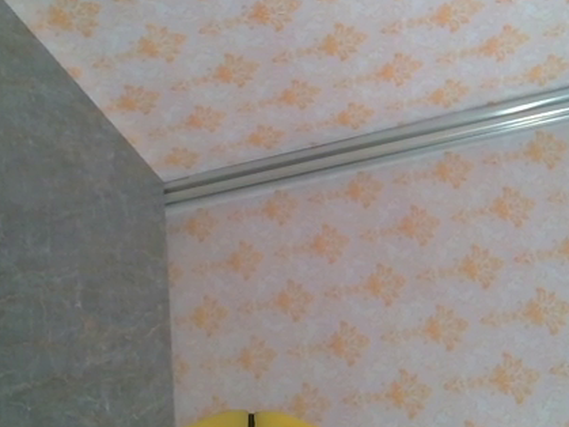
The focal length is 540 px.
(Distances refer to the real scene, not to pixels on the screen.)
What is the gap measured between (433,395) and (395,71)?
396 millimetres

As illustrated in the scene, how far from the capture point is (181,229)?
0.815m

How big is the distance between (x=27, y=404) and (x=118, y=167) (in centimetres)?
32.3

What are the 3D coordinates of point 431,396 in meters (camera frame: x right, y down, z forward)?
(0.177, 0.222, 0.650)

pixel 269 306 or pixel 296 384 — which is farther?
pixel 269 306

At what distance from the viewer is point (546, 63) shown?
2.283 ft

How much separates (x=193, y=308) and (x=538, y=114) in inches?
21.37

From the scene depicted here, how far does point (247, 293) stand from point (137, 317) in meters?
0.196

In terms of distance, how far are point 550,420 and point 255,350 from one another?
0.359 m

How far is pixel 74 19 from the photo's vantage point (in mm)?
521

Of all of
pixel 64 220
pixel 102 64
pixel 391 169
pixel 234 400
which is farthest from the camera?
pixel 391 169

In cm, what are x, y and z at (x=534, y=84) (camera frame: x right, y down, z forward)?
(32.7, -16.7, 73.3)

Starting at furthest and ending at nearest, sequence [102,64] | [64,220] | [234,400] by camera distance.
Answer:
1. [234,400]
2. [102,64]
3. [64,220]

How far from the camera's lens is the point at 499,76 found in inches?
27.87

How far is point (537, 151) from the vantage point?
74.7cm

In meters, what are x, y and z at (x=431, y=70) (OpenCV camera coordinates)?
(0.178, -0.175, 0.678)

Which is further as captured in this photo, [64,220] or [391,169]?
[391,169]

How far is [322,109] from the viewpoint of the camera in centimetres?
71.8

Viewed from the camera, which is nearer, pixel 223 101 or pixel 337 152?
pixel 223 101

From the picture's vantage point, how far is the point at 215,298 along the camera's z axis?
0.758 meters

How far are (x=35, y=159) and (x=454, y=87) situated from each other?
52.0cm

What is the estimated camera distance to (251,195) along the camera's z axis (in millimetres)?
809

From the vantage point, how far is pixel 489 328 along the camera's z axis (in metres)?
0.669
